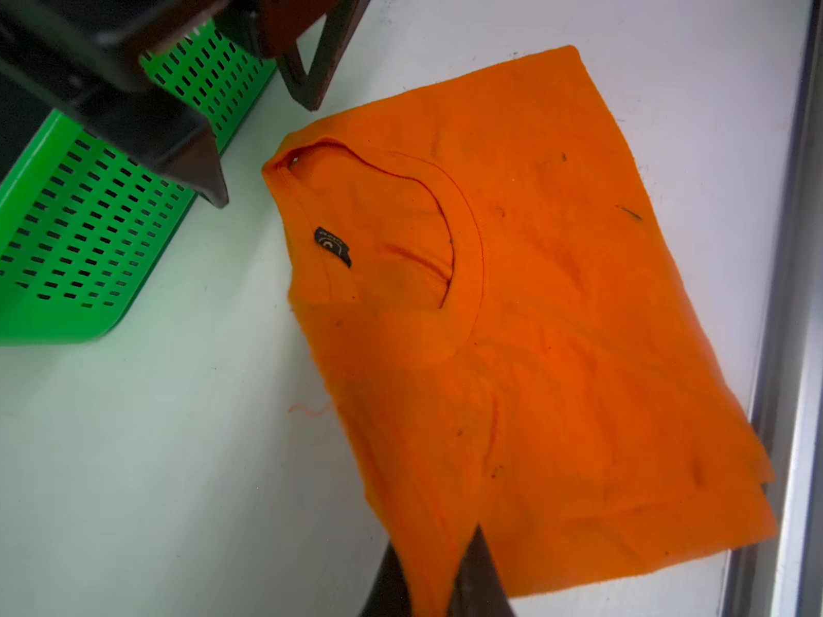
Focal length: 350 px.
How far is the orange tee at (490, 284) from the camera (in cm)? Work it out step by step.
Actual span ≈ 27.0 cm
Edges: (414, 90), (606, 578)
Span in pixels = √((606 - 414)² + (578 - 90)²) = 524 px
Distance = focal length · actual span / span in pixels = 350 · 27.0 / 524 = 18.0 cm
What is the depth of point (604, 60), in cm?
23.4
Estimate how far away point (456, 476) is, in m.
0.165
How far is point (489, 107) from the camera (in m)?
0.219
